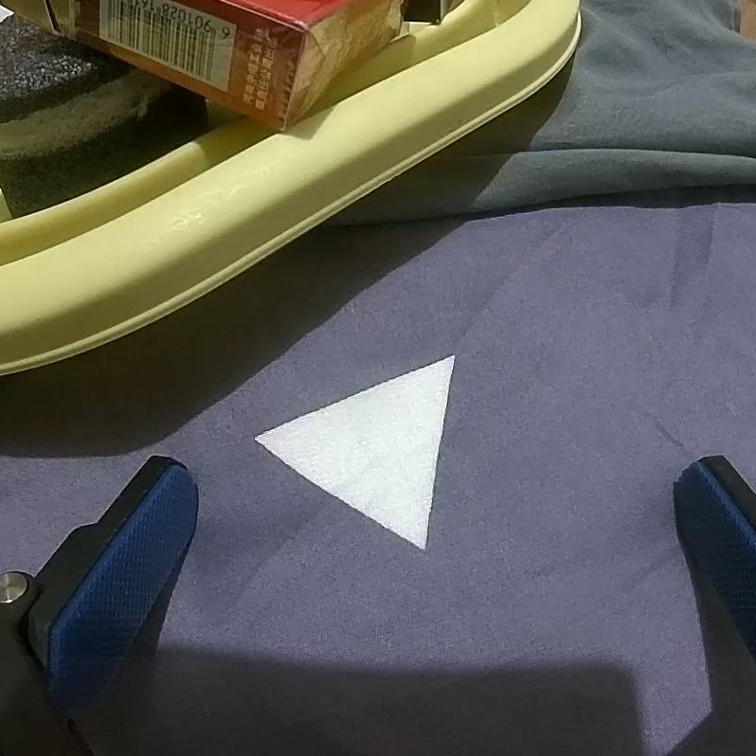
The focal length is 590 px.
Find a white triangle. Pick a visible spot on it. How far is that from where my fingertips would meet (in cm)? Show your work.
Where the fingertips would meet: at (442, 457), depth ≈ 12.9 cm
White triangle: at (370, 450), depth ≈ 10.8 cm
Ahead = object depth − fingertip depth = 10.8 − 12.9 = -2.1 cm
Right of the fingertips ≈ -1.4 cm
Down from the fingertips ≈ -0.7 cm
Total distance = √(ahead² + right² + down²) = √((-2.1)² + (-1.4)² + (-0.7)²) = 2.6 cm
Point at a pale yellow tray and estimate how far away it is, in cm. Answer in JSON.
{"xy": [44, 279], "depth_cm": 8.4}
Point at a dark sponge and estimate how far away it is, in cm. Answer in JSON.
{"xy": [12, 99], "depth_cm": 10.6}
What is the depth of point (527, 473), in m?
0.107
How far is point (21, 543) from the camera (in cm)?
8.7
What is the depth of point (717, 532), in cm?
8.8
